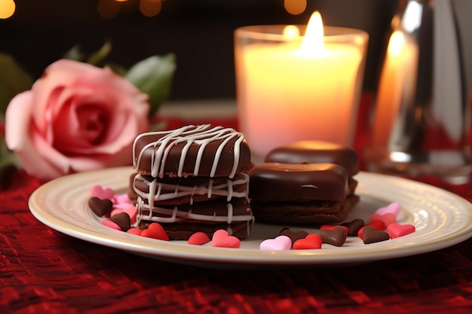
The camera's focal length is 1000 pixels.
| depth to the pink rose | 21.7 in |
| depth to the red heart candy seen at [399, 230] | 16.9 in |
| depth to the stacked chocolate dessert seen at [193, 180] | 16.7 in |
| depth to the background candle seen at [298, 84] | 23.0 in |
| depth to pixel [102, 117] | 22.7 in |
